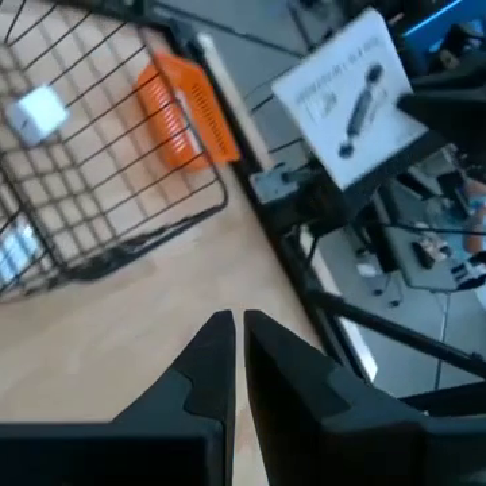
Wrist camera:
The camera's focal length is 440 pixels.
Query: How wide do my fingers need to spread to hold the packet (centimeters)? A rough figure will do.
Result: About 9 centimeters
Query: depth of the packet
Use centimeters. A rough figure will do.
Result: About 32 centimeters
